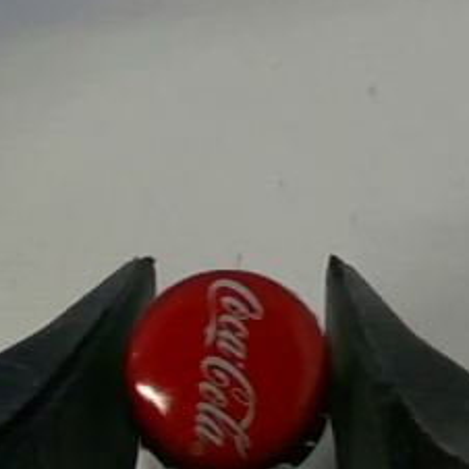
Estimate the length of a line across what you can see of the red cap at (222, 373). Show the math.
Physical size ≈ 2.6 cm
Edge pixels: (127, 373), (326, 373)
Size in the image = 326 - 127 = 199 px
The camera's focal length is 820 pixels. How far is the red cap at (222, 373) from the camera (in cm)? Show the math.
Depth = focal length · physical size / size in the image = 820 · 2.6 / 199 = 10.7 cm
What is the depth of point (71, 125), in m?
0.44
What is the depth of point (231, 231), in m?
0.41
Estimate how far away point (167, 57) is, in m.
0.45
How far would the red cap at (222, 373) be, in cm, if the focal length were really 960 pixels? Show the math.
Depth = focal length · physical size / size in the image = 960 · 2.6 / 199 = 12.5 cm
